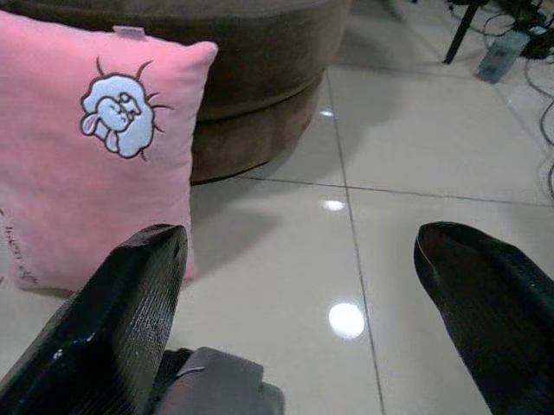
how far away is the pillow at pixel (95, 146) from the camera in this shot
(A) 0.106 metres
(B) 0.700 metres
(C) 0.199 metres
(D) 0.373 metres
(D) 0.373 metres
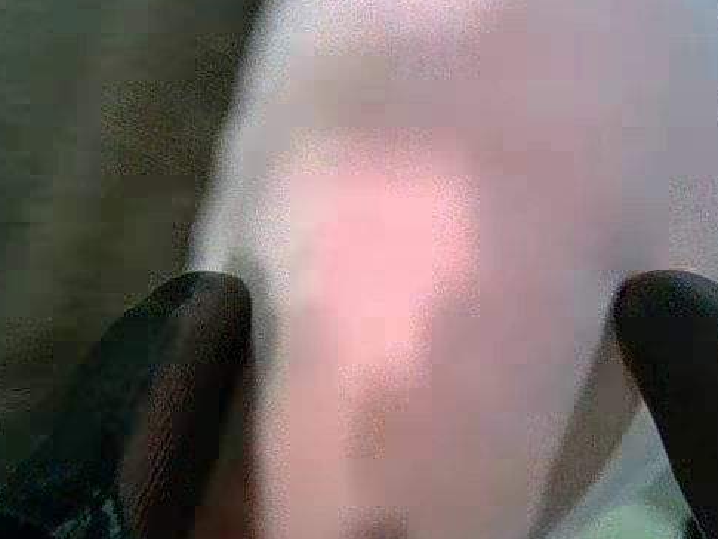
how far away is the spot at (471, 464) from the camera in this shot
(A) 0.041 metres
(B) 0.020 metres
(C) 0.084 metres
(C) 0.084 metres
